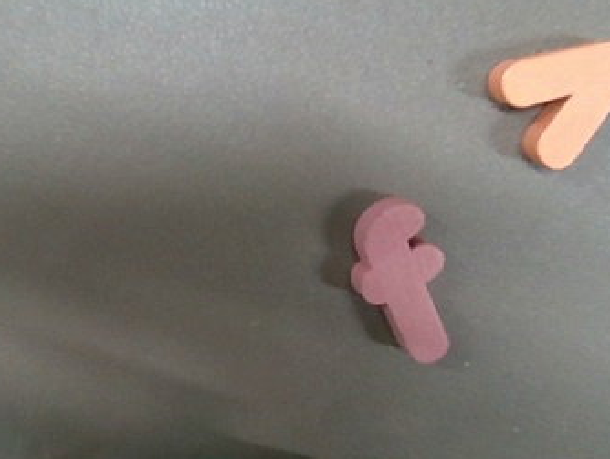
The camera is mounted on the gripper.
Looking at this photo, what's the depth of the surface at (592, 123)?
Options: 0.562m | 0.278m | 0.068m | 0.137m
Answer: 0.137m
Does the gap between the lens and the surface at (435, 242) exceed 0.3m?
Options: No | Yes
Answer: No
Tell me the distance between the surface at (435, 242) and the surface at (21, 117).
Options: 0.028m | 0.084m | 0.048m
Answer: 0.084m
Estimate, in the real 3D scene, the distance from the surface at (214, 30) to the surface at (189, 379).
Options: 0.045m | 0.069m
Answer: 0.069m
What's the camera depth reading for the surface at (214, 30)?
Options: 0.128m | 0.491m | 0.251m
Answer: 0.128m
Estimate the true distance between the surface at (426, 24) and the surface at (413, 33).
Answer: 0.003m.
